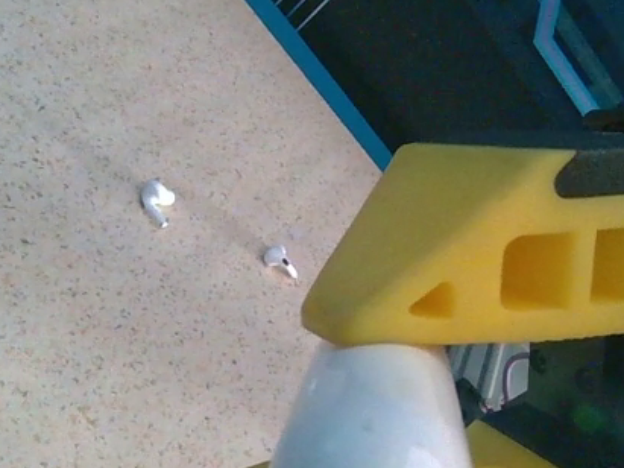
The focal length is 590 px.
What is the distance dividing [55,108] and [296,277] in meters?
0.204

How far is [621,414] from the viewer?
0.123m

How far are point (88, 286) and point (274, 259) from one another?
0.149 meters

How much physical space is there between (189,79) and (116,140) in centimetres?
11.4

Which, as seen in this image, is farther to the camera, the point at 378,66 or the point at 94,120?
the point at 378,66

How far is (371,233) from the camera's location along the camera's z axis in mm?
84

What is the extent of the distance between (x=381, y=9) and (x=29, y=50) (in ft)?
1.239

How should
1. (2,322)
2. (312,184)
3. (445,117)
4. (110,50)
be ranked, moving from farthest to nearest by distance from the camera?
(445,117), (312,184), (110,50), (2,322)

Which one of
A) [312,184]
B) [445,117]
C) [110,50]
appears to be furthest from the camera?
[445,117]

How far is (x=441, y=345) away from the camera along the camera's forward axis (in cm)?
7.8

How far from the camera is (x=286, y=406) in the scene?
1.338ft

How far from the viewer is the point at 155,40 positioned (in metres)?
0.514

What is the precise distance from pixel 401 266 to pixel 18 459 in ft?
0.916

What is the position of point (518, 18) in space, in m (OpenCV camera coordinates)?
(0.214, -0.222, 0.605)

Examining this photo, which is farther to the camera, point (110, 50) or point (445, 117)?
point (445, 117)

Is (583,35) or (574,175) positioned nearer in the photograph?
(574,175)

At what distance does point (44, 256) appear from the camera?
35.0 cm

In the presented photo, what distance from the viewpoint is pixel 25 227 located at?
35.0cm

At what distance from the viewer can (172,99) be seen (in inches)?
19.31

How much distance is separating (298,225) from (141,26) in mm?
205

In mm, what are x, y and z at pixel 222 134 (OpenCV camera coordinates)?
(-73, -82, 511)

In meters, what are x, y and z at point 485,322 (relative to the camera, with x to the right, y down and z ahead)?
(0.022, 0.011, 0.074)

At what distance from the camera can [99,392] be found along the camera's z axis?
1.078ft
